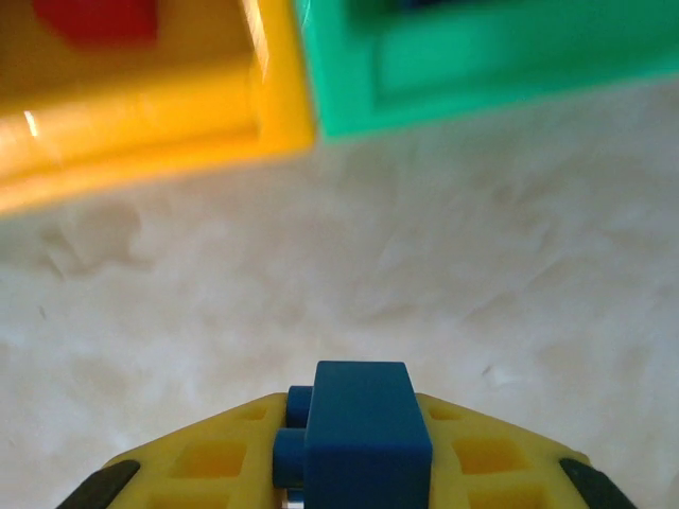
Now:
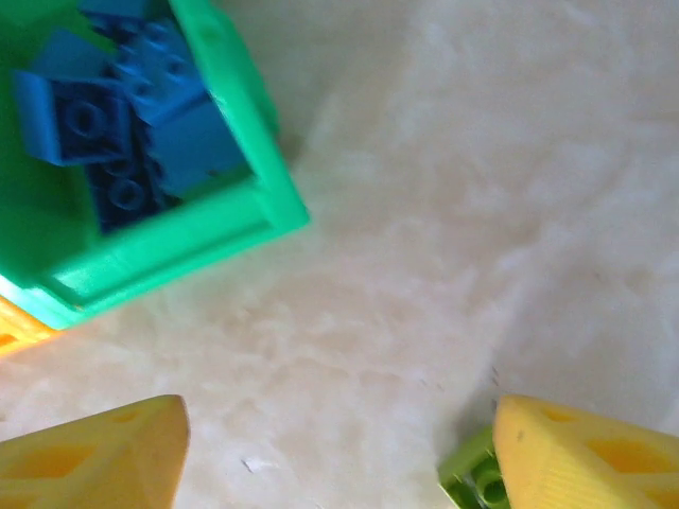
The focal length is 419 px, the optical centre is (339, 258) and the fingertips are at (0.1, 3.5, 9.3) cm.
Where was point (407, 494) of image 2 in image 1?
out of view
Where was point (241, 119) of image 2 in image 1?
out of view
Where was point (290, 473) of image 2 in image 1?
[543, 393]
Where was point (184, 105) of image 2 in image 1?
out of view
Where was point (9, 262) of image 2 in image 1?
out of view
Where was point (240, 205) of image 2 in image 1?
out of view
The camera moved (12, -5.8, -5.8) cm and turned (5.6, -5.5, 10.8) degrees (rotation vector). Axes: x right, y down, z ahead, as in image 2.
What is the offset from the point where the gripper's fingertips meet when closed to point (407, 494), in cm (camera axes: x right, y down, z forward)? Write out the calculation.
Same point in image 1: out of view, so can't triangulate
Depth by eye: about 18.7 cm
Right of the camera = (x - centre x) * depth / focal length = (407 - 339) * 18.7 / 419 = 3.0 cm
Down from the camera = (y - centre y) * depth / focal length = (494 - 258) * 18.7 / 419 = 10.5 cm
Offset = (right, down, depth) - fingertips = (3.0, 10.5, 18.7) - (0.1, 3.5, 9.3) = (2.9, 7.0, 9.4) cm
Between the fingers? no
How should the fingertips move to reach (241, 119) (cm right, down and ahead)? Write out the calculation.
Same point in image 1: out of view, so can't triangulate
Depth by eye: about 13.5 cm
Right of the camera = (x - centre x) * depth / focal length = (241 - 339) * 13.5 / 419 = -3.2 cm
Down from the camera = (y - centre y) * depth / focal length = (119 - 258) * 13.5 / 419 = -4.5 cm
Offset = (right, down, depth) - fingertips = (-3.2, -4.5, 13.5) - (0.1, 3.5, 9.3) = (-3.3, -8.0, 4.2) cm
Between the fingers? no
